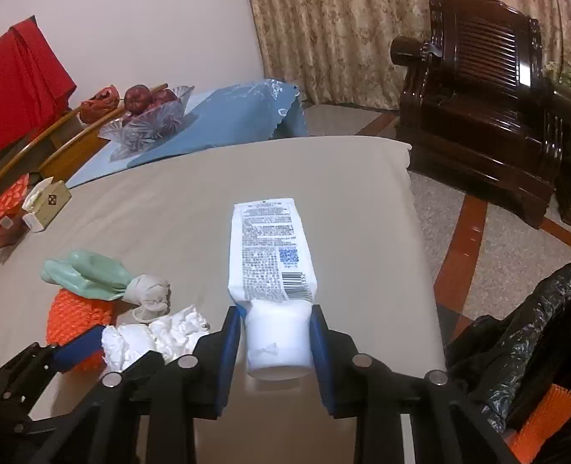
- What's the depth to the spot at pixel (183,318)?
1) 3.5cm
2) 16.0cm
3) 1.6cm
4) 7.5cm
- 2
- What is the distance between the camera and the spot at pixel (178,336)?
1) 52.2cm
2) 28.0cm
3) 15.0cm
- 3
- Can you tell me which is farther away, the spot at pixel (264,357) or the spot at pixel (222,84)?
1) the spot at pixel (222,84)
2) the spot at pixel (264,357)
- 1
- Tell me if the spot at pixel (322,99) is nearer to the camera than 120cm.
1) No
2) Yes
- 1
- How much distance lies between the spot at pixel (178,336) and the spot at pixel (322,99), point to point?
1) 157.6cm
2) 227.2cm
- 2
